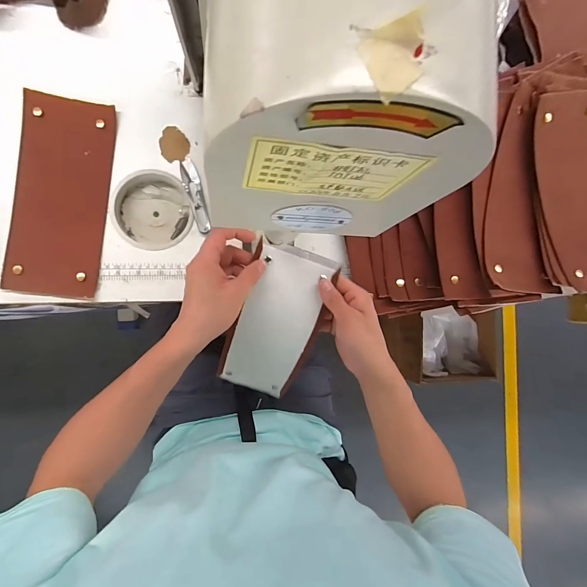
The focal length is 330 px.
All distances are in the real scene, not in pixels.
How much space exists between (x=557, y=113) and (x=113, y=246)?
22.96 inches

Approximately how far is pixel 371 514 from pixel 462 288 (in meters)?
0.293

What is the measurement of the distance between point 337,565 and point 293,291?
0.279 metres

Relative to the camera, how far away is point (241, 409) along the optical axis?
1.794ft

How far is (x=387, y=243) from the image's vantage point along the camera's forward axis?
1.556 ft

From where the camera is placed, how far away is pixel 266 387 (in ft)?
1.671

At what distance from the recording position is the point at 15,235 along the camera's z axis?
16.24 inches

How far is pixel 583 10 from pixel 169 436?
0.882m

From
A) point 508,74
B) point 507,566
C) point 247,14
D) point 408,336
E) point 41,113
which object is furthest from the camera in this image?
point 408,336

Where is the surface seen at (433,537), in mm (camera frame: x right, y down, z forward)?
(143, 252, 335)

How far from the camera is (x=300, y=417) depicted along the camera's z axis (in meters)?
0.547

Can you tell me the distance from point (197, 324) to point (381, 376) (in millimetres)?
223

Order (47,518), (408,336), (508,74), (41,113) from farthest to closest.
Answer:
1. (408,336)
2. (508,74)
3. (41,113)
4. (47,518)

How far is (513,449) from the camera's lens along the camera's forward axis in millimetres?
1275

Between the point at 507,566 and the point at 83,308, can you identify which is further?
the point at 83,308

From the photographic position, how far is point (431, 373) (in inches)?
40.09

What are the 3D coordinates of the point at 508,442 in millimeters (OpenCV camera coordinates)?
(815, 572, 1277)

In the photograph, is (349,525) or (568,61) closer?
(349,525)

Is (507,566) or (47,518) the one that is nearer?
(47,518)

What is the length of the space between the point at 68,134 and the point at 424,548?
60.8 centimetres

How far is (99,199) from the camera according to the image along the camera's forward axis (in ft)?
1.424

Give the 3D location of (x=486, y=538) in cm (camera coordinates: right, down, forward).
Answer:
(19.9, 25.5, 34.1)

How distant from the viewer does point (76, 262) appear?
42.3cm
